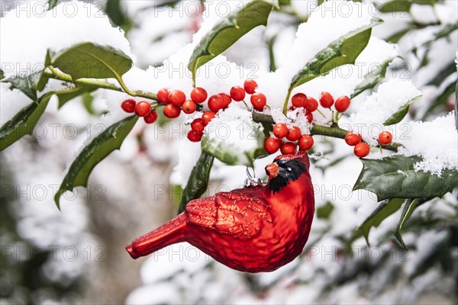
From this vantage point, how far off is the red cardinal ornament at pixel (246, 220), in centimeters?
39.8 centimeters
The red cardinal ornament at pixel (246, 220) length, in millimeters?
98 millimeters
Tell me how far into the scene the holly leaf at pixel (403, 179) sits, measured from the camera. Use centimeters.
42.4 centimeters
